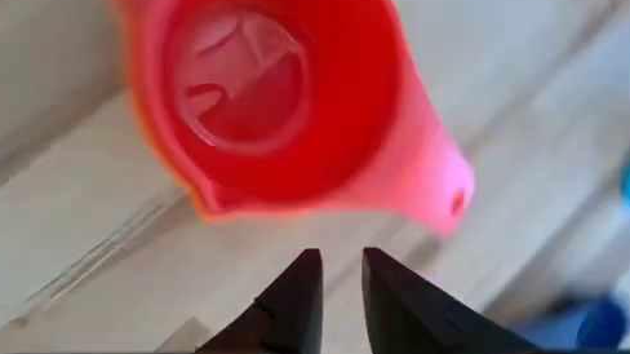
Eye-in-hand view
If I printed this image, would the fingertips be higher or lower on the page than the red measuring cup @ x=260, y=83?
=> In the image, the fingertips appear lower than the red measuring cup @ x=260, y=83.
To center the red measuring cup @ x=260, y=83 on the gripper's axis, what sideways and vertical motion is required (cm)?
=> The gripper should go 3 centimeters to the left and 4 centimeters up.
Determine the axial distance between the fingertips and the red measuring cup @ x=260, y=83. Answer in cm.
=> The red measuring cup @ x=260, y=83: 7 centimeters.
